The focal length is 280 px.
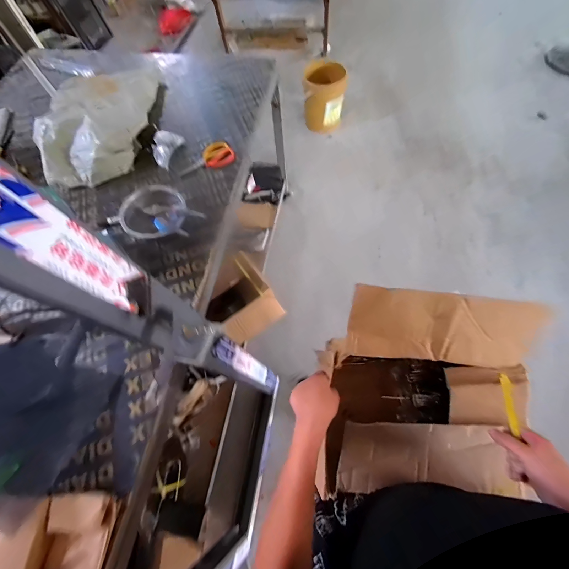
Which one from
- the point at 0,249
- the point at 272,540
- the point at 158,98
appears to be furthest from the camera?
the point at 158,98

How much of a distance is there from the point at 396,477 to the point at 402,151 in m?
1.951

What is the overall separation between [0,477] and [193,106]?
1257 mm

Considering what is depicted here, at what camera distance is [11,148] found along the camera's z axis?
1.056m

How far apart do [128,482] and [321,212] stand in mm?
1852

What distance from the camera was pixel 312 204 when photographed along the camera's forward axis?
2.047m

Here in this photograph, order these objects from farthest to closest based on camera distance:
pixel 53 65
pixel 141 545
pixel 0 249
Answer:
pixel 53 65, pixel 141 545, pixel 0 249

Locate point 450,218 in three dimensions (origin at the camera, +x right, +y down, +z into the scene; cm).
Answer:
(106.9, -42.7, 178.0)

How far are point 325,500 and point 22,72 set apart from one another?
2.014 metres

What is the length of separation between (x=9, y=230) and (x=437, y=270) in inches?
79.58

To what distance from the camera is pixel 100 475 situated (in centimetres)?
57.6

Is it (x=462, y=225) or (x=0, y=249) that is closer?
(x=0, y=249)

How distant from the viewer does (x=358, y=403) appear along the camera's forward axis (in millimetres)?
654

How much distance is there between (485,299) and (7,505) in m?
0.961

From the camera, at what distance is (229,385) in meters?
1.265

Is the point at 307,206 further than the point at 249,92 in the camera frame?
Yes

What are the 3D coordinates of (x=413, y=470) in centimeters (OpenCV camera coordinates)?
(23.3, 33.4, 49.6)

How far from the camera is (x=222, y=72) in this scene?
1.250 metres

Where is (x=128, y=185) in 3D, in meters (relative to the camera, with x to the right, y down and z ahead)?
(-0.530, -0.335, 0.935)

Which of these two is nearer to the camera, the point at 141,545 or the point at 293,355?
the point at 141,545

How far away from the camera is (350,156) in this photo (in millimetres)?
1998

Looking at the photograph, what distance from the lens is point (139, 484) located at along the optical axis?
578 millimetres

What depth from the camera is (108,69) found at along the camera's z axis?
1.211 m
